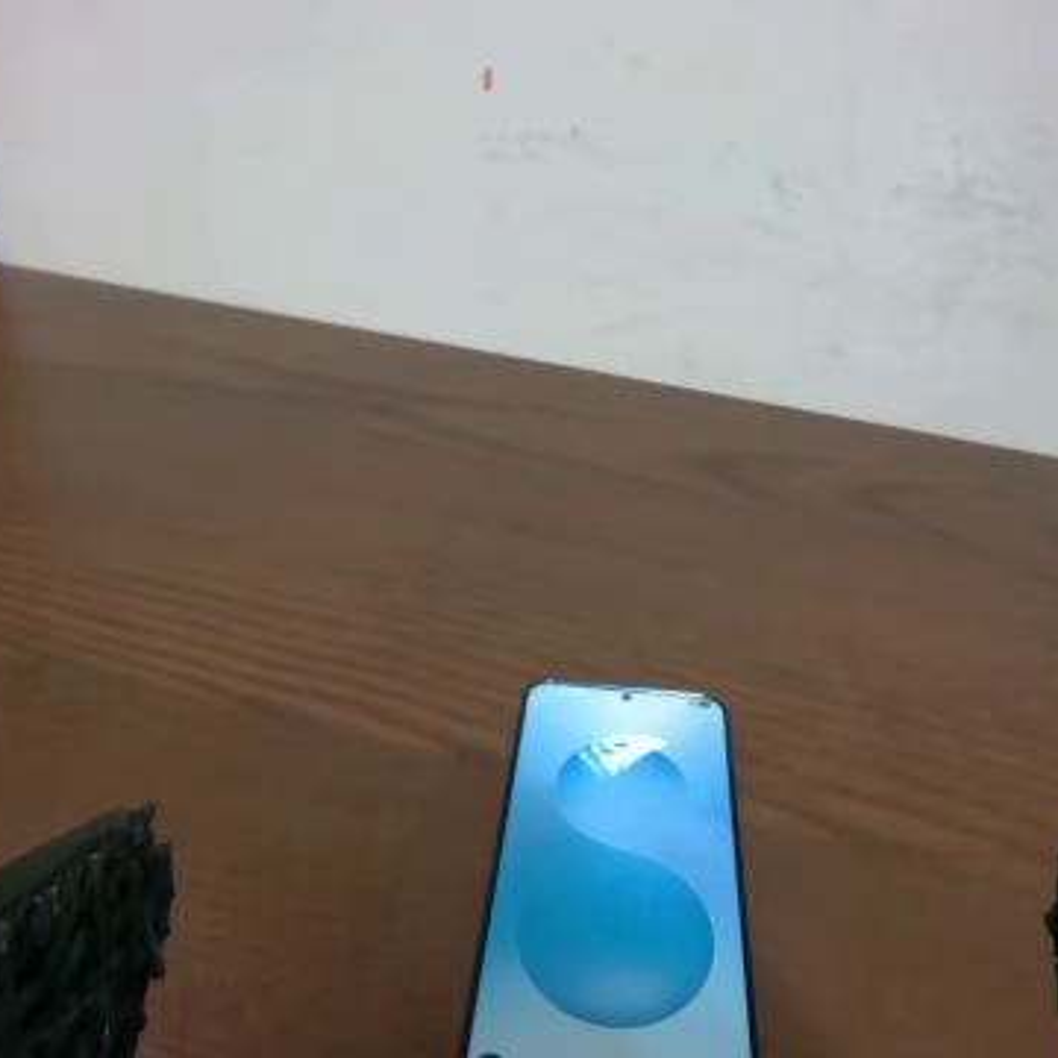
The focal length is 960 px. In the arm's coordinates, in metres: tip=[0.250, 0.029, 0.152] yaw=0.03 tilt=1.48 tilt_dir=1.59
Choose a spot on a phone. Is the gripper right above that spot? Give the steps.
Phone: at (609, 950)
Spot straight below the gripper: below the picture
Error right in the picture ≈ 0.018 m
Error up in the picture ≈ 0.101 m
Picture right, in the arm's axes = (cos(yaw), sin(yaw)) = (cos(0.03), sin(0.03)) = (1.000, 0.030)
Picture up, in the arm's axes = (-sin(yaw), cos(yaw)) = (-0.030, 1.000)
Move = error right · picture right + error up · picture up = 0.018 · (1.000, 0.030) + 0.101 · (-0.030, 1.000) = (0.015, 0.102) m
New position = tip + move = (0.250, 0.029) + (0.015, 0.102) = (0.265, 0.131) m
Distance to move = √(0.015² + 0.102²) = 0.103 m
Lined up (within 0.02 m)? 0.103 ≥ 0.02, so no
